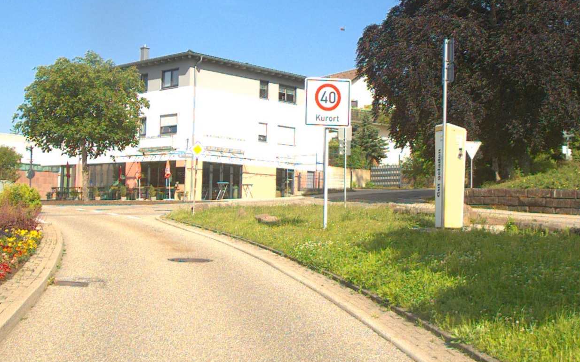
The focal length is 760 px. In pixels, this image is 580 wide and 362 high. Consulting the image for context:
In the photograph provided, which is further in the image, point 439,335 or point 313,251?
point 313,251

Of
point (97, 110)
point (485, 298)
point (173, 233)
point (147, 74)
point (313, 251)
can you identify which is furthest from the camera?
point (147, 74)

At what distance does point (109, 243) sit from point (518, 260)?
991 centimetres

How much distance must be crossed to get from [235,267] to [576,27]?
25278 millimetres

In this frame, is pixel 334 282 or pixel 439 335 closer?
pixel 439 335

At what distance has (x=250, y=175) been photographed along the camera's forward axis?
5158 cm

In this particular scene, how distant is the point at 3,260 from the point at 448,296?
626 cm

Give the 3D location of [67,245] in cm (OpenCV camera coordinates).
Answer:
(-472, 132, 1592)

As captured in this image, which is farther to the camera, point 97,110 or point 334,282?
point 97,110

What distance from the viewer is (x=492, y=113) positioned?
115ft

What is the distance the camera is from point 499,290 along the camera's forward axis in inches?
307

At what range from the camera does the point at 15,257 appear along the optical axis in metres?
11.2

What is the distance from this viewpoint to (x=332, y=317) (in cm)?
829

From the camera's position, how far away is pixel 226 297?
935cm

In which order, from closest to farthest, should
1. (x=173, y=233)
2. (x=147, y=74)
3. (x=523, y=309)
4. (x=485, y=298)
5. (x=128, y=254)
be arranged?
(x=523, y=309)
(x=485, y=298)
(x=128, y=254)
(x=173, y=233)
(x=147, y=74)

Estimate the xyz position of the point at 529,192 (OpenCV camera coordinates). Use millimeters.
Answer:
(9344, 433, 30311)

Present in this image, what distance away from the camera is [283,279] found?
11.1 metres

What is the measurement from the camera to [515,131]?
3418 cm

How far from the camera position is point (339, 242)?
13.3 m

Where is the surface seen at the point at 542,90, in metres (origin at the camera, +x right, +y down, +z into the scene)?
(10.92, -3.73, 33.51)

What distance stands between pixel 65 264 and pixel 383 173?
161 ft

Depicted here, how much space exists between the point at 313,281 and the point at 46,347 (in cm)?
475

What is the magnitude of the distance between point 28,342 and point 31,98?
38821mm
